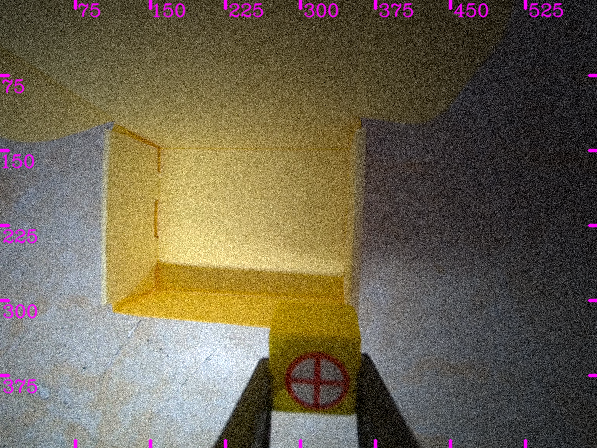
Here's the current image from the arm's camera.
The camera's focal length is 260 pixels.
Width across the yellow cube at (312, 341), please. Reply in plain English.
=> A gripper closing on the yellow cube at (312, 341) needs an opening of about 2.9 centimetres.
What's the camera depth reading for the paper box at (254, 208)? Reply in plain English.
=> The paper box at (254, 208) lies at roughly 18.9 centimetres from the camera.
